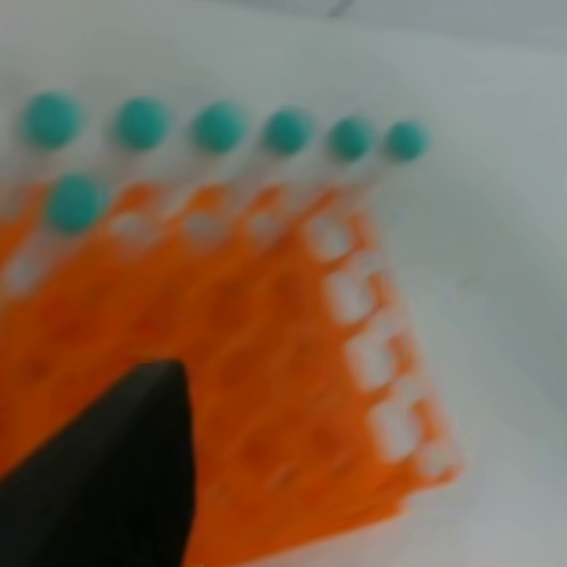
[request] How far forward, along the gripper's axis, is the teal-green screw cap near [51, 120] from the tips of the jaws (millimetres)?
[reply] 271
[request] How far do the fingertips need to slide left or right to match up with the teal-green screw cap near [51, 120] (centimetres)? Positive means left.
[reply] +14.9
